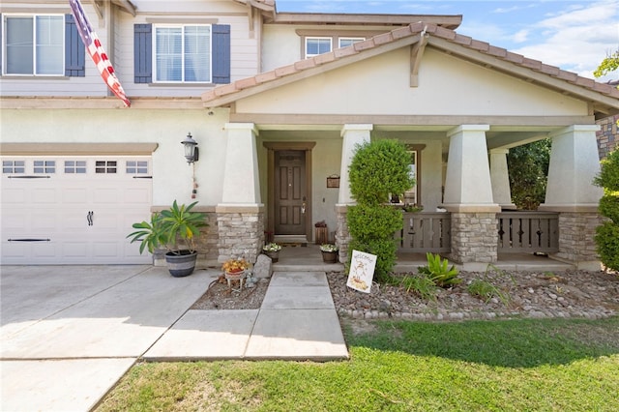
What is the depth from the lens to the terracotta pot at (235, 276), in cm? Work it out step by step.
Edge pixels: (224, 275), (245, 275)
True size parallel to the image plane: about 36.2 cm
Apparent size = 245 - 224 = 21 px
Focal length: about 270 px
Depth = focal length * true size / apparent size = 270 * 36.2 / 21 = 465.4 cm
